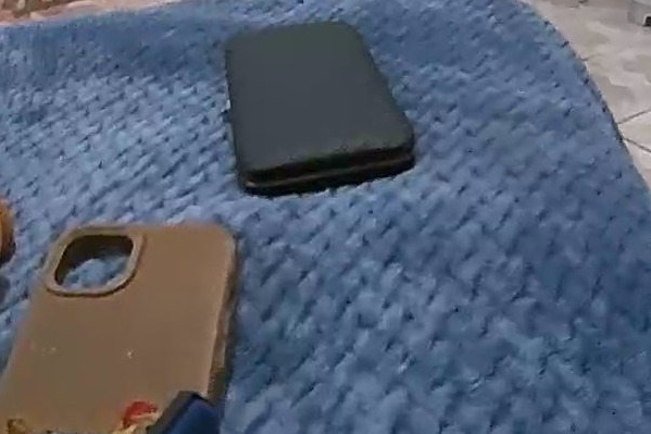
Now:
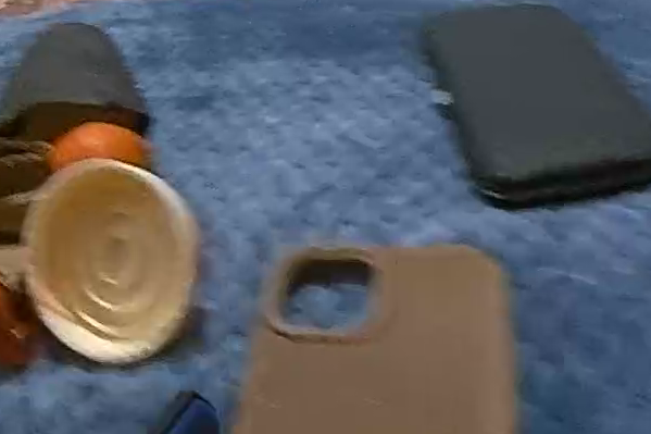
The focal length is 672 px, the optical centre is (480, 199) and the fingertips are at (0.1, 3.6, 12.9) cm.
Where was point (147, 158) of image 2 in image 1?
out of view
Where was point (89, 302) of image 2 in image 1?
out of view
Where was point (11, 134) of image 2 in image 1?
out of view
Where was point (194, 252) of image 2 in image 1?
out of view
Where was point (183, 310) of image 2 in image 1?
out of view
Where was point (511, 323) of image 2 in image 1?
[233, 283]
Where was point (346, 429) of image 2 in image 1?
[87, 362]
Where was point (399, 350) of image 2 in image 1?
[138, 302]
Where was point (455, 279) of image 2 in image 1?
[197, 248]
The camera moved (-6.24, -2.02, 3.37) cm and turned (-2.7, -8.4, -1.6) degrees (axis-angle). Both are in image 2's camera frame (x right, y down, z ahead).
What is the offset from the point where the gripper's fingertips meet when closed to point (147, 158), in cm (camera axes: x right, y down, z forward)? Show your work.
In image 1: out of view, so can't triangulate
Estimated depth: about 24.9 cm
Right of the camera: about -13.6 cm
Down from the camera: about -1.7 cm
From the fingertips = (right, down, depth) - fingertips = (-13.6, -1.7, 24.9) - (0.1, 3.6, 12.9) = (-13.7, -5.3, 12.0) cm
Between the fingers? no
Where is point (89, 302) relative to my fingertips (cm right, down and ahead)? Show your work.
In image 1: out of view, so can't triangulate
Estimated depth: about 19.0 cm
Right of the camera: about -12.7 cm
Down from the camera: about 3.4 cm
From the fingertips = (right, down, depth) - fingertips = (-12.7, 3.4, 19.0) - (0.1, 3.6, 12.9) = (-12.8, -0.2, 6.1) cm
Between the fingers? no
